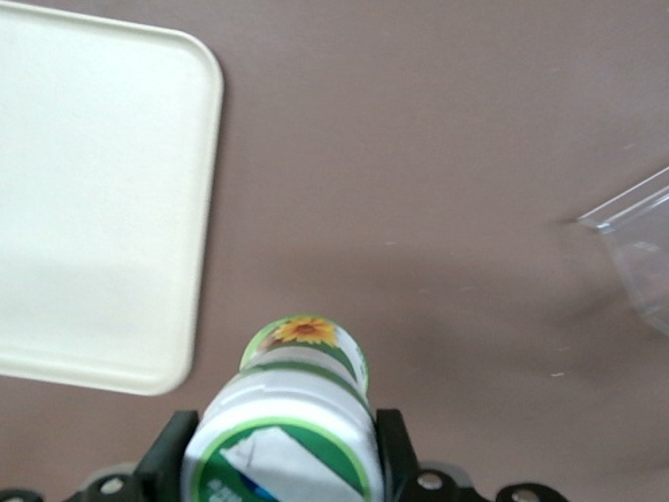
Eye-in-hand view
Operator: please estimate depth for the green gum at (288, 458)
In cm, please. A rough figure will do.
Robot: Approximately 13 cm.
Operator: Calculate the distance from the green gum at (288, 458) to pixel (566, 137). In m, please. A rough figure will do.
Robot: Roughly 0.33 m.
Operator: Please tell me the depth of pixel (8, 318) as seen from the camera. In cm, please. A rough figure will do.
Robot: Depth: 39 cm.
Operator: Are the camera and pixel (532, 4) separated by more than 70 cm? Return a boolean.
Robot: false
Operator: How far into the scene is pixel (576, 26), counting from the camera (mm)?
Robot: 359 mm, roughly.
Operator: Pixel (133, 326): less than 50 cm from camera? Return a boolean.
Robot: true
